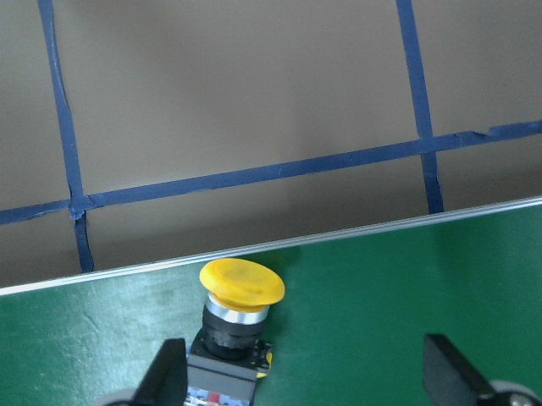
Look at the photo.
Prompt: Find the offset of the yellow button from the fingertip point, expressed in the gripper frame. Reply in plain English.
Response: For the tool tip to get to the yellow button, move it 27 millimeters left, 12 millimeters up and 38 millimeters forward.

